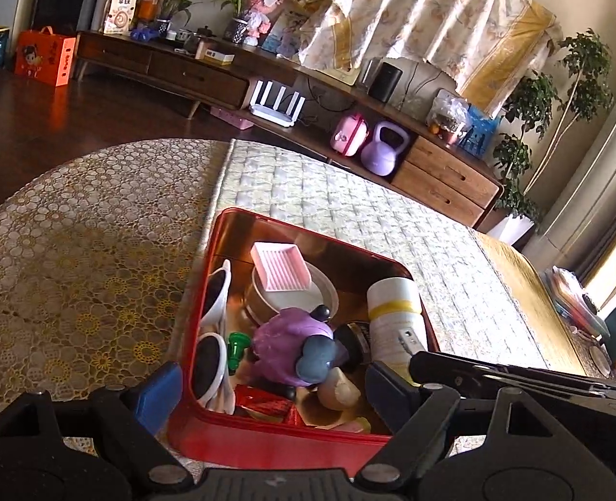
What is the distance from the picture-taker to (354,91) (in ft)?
5.58

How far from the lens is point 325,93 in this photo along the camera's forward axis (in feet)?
6.21

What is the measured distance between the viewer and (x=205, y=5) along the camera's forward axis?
1686mm

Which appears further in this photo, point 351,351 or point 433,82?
point 433,82

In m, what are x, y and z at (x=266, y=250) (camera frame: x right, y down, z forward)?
(-0.033, 0.000, 0.290)

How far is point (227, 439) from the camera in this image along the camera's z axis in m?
0.16

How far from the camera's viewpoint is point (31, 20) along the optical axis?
152.5 centimetres

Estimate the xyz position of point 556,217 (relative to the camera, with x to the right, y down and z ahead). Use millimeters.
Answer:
(1359, -208, 1640)

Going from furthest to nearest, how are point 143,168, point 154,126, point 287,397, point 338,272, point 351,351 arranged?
1. point 154,126
2. point 143,168
3. point 338,272
4. point 351,351
5. point 287,397

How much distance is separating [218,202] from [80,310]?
20.7 cm

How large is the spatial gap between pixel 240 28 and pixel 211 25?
0.951 ft

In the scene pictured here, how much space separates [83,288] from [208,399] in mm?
144

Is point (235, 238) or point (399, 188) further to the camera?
point (399, 188)

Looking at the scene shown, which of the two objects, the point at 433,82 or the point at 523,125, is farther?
the point at 433,82

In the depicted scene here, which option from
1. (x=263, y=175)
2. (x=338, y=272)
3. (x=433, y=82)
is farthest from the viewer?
(x=433, y=82)

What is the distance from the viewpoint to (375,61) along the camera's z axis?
5.590 feet

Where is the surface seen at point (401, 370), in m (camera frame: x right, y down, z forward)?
(0.067, 0.083, 0.240)

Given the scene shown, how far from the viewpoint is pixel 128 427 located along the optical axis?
6.8 centimetres

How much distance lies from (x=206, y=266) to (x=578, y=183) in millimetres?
2037

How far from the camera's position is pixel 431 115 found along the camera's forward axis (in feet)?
5.82

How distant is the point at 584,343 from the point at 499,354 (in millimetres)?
421

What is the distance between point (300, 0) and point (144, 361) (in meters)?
1.92

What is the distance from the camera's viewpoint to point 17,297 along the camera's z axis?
0.667ft
